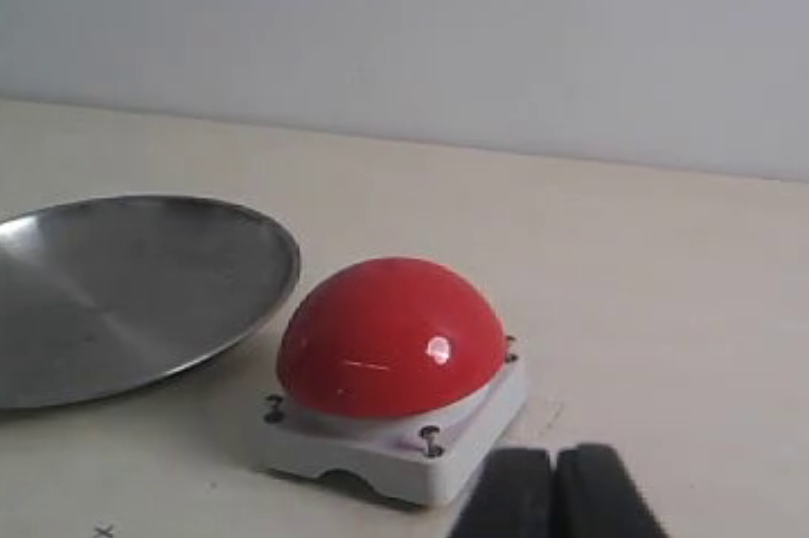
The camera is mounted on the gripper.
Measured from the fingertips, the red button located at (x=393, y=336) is 29.4 centimetres away.
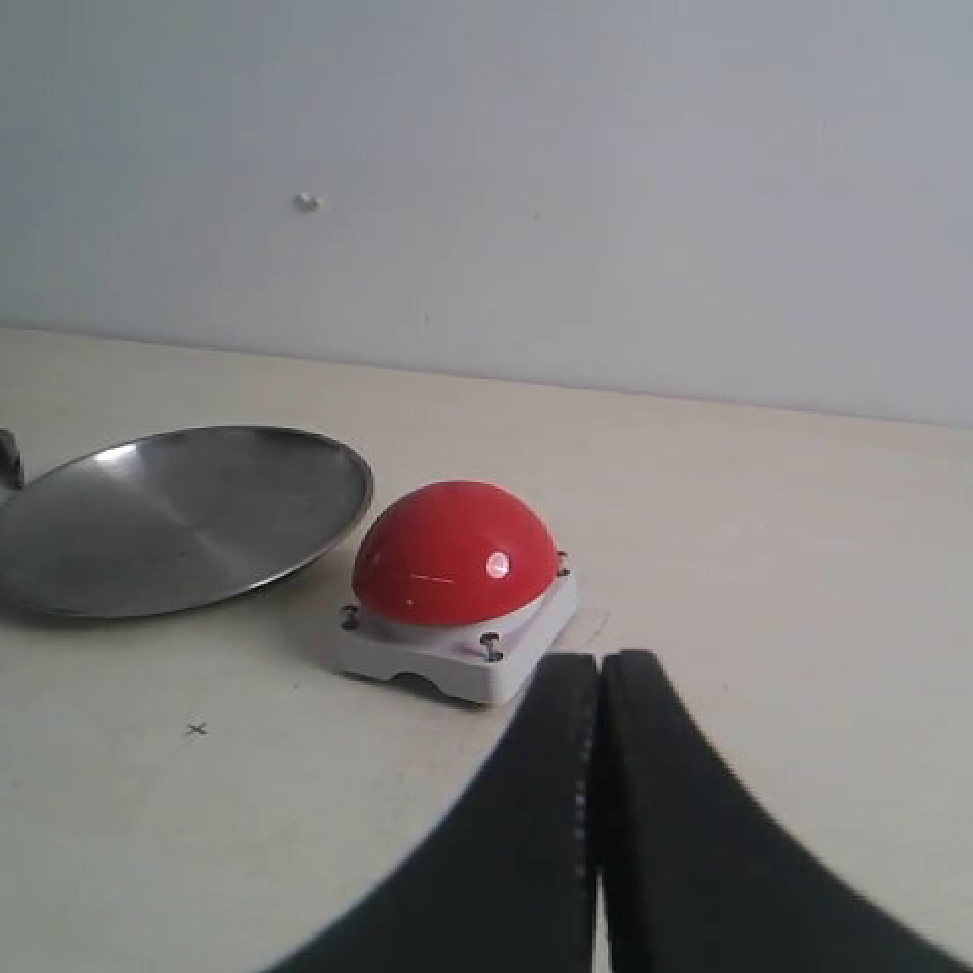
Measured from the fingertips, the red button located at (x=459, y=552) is 29.4 centimetres away.
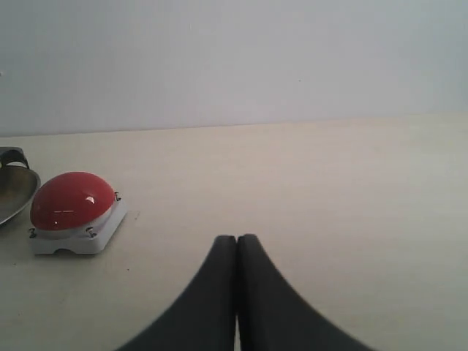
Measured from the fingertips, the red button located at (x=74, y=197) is 31.7 centimetres away.
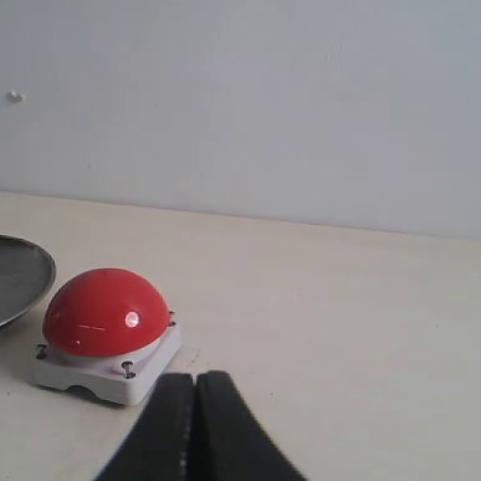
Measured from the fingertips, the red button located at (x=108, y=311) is 29.4 centimetres away.
